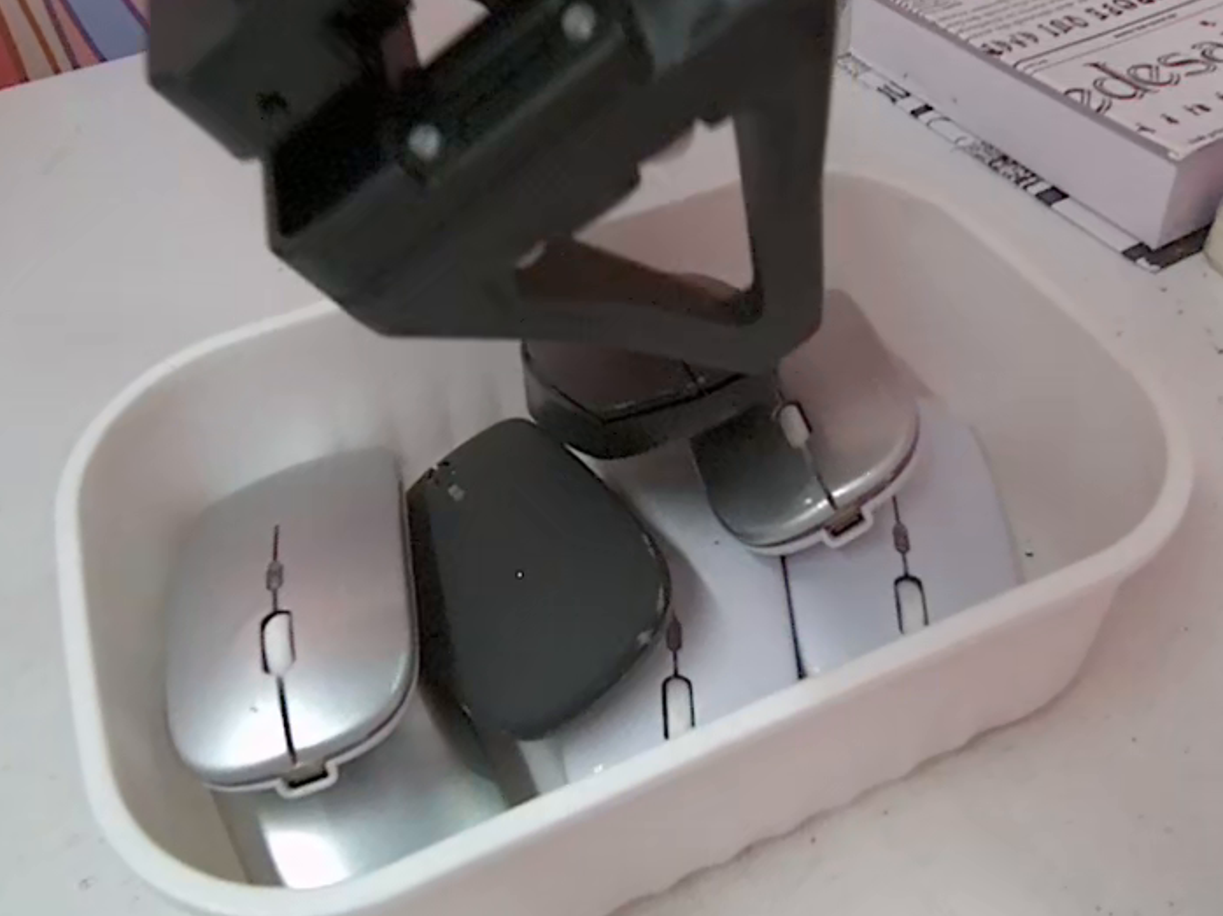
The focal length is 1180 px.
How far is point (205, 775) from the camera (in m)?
0.26
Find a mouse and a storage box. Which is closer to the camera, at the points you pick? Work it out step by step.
Mouse: at (934, 561), depth ≈ 29.5 cm
Storage box: at (291, 393), depth ≈ 33.6 cm
Compare the depths: 29.5 < 33.6
Closer to the camera: mouse
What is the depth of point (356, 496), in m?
0.32
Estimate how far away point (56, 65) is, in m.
0.63
